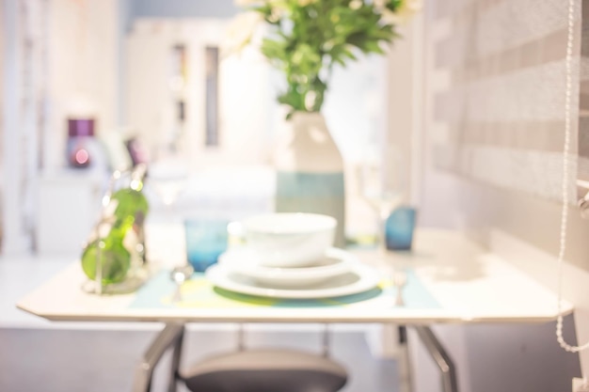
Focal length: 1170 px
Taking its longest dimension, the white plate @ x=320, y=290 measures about 0.9 ft.
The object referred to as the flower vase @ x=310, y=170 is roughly 0.8 ft long.
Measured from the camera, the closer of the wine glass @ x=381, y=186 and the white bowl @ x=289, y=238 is the white bowl.
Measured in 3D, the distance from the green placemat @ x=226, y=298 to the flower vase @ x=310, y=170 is 1.4 ft.
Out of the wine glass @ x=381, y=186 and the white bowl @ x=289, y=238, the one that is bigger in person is the wine glass.
